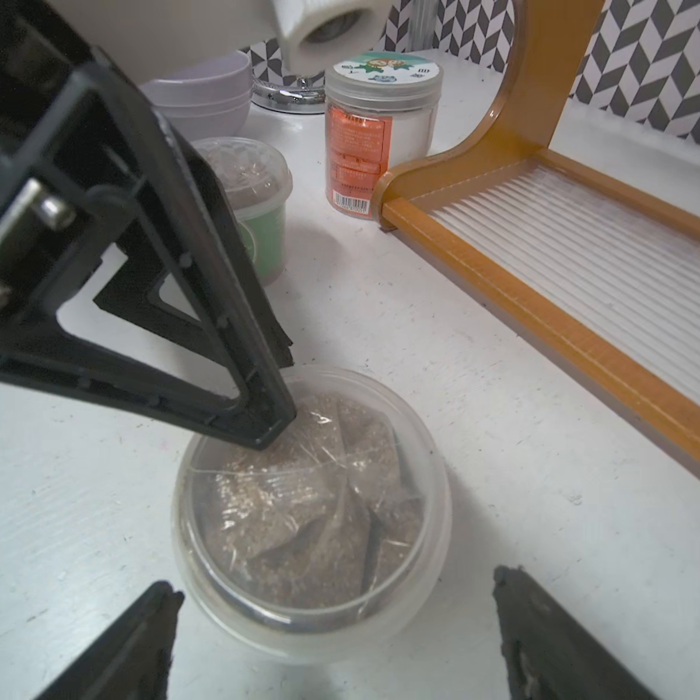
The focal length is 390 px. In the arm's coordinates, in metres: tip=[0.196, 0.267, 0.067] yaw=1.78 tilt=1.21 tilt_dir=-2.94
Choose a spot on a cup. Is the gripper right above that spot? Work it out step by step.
Cup: at (306, 515)
Where the gripper would land: (323, 597)
Error right in the picture ≈ -0.005 m
Error up in the picture ≈ 0.017 m
Picture right, in the arm's axes = (cos(yaw), sin(yaw)) = (cos(1.78), sin(1.78)) = (-0.208, 0.978)
Picture up, in the arm's axes = (-sin(yaw), cos(yaw)) = (-0.978, -0.208)
Move = error right · picture right + error up · picture up = -0.005 · (-0.208, 0.978) + 0.017 · (-0.978, -0.208) = (-0.016, -0.008) m
New position = tip + move = (0.196, 0.267) + (-0.016, -0.008) = (0.180, 0.259) m
Distance to move = √((-0.016)² + (-0.008)²) = 0.018 m
Lined up (within 0.02 m)? 0.018 < 0.02, so yes
